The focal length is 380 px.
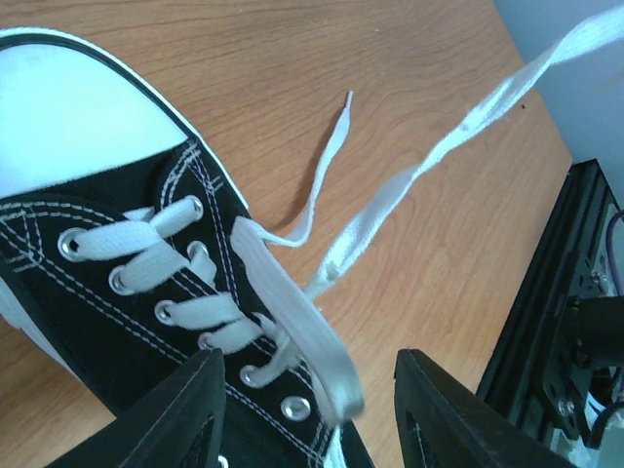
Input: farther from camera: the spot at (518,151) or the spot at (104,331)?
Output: The spot at (518,151)
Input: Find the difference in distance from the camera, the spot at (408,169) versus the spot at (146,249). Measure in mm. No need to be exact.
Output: Approx. 161 mm
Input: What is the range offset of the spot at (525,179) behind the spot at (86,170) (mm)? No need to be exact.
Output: Approx. 282 mm
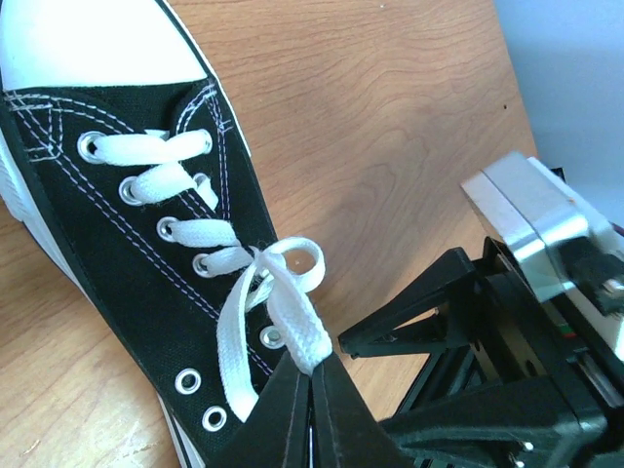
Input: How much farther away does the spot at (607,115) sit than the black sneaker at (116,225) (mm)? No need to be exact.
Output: Approx. 397 mm
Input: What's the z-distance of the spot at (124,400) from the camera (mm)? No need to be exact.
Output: Approx. 148 mm
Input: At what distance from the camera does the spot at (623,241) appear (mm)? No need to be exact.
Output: Approx. 108 mm
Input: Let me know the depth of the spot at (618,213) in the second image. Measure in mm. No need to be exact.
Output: Approx. 572 mm
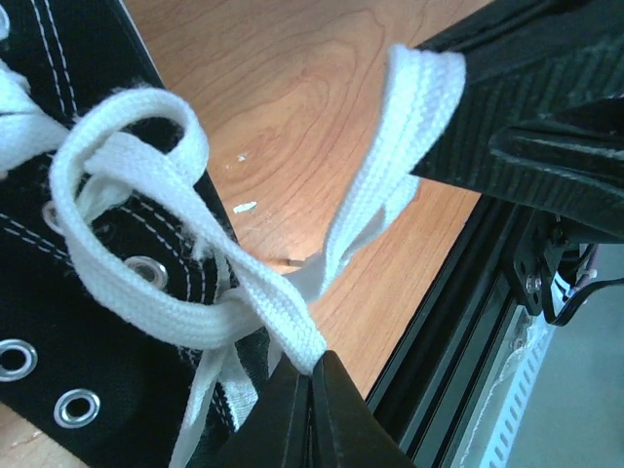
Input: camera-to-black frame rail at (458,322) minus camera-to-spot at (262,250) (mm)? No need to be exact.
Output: Approx. 91 mm
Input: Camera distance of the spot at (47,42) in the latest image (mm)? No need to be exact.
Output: Approx. 87 mm
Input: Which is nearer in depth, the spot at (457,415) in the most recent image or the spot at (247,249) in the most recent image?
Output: The spot at (247,249) in the most recent image
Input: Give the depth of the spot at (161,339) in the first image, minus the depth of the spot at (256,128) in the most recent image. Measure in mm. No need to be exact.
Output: -33 mm
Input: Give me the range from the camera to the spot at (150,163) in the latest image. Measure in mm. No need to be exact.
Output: Approx. 61 mm
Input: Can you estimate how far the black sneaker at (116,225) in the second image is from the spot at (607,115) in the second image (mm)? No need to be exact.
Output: Approx. 639 mm
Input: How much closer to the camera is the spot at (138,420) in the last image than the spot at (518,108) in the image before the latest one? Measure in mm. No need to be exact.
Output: 403 mm
